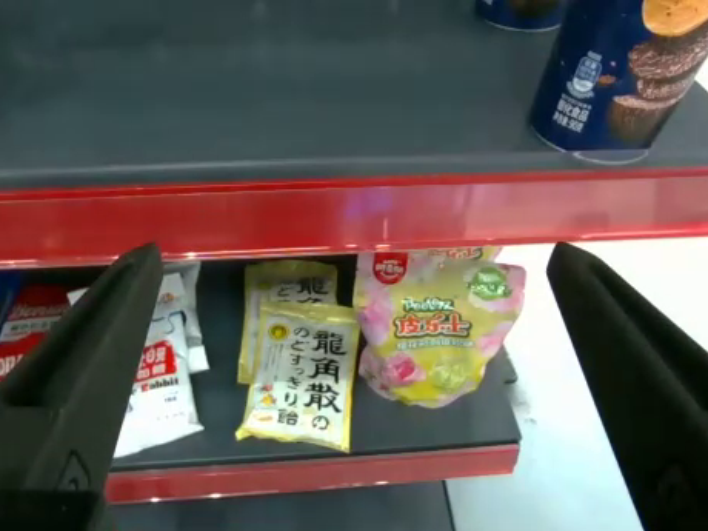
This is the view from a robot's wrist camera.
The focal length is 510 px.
width of the yellow packet located at 300,394? Roughly is fine. Use a full sentence.
Answer:
The width of the yellow packet located at 300,394 is 5 inches.
real length of the yellow packet located at 300,394? Roughly is fine. Use a full sentence.
Answer:
Physically, the yellow packet located at 300,394 is about 7 inches in length.
